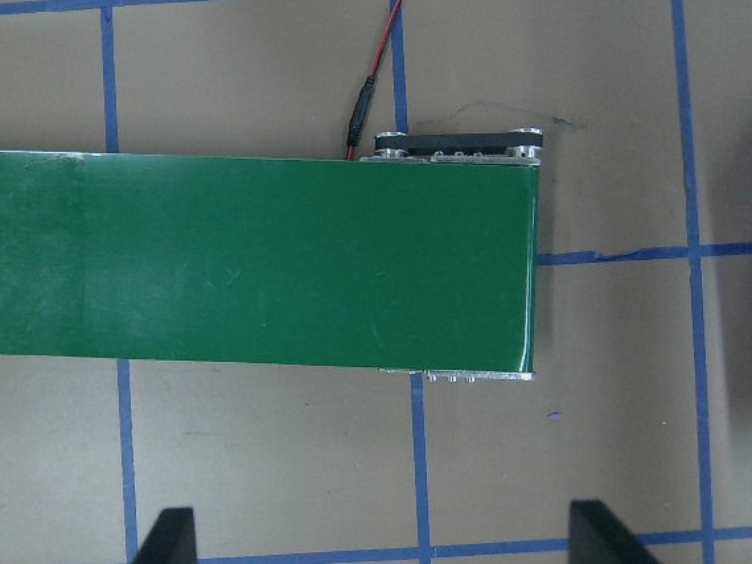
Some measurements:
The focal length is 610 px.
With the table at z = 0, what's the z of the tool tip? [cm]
35 centimeters
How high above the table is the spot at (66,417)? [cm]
0 centimeters
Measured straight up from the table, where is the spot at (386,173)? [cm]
7 centimeters
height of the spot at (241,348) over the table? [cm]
7 centimeters
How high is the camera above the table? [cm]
51 centimeters
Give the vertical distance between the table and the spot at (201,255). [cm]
7 centimeters
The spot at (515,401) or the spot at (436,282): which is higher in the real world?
The spot at (436,282)
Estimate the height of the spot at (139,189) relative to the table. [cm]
7 centimeters
